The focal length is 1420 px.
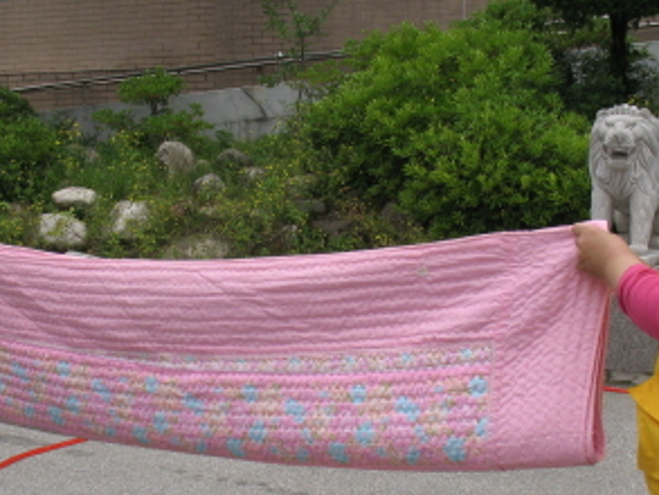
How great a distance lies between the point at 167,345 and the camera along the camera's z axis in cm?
355

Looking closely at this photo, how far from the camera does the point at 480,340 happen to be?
322cm

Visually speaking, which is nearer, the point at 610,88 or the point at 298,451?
the point at 298,451

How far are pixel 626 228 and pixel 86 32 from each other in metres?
9.99

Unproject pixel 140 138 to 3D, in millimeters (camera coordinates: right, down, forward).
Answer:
(-1630, -938, 12247)

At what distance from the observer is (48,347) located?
3769 millimetres

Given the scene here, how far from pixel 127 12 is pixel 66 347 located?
540 inches

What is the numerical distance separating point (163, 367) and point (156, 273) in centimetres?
24

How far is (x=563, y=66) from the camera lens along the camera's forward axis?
1154 centimetres

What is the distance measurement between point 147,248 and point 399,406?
7.08m

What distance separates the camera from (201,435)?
3.51 metres

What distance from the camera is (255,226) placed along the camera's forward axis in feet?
33.0

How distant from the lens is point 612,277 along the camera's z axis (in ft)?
9.57

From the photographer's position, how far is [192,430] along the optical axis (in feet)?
11.6

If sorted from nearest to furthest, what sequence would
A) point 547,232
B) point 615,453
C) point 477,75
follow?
point 547,232
point 615,453
point 477,75

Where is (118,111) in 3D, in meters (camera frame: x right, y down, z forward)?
(-2.05, -1.32, 13.79)

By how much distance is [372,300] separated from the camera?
3.33 metres

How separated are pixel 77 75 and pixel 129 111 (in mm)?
4121

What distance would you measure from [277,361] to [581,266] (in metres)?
0.78

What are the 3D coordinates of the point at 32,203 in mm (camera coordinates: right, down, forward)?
(-2353, -349, 11188)

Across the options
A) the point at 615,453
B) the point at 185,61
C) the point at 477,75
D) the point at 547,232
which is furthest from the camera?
the point at 185,61

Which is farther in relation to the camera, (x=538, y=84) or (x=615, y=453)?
(x=538, y=84)

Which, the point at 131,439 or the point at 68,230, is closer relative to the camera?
the point at 131,439
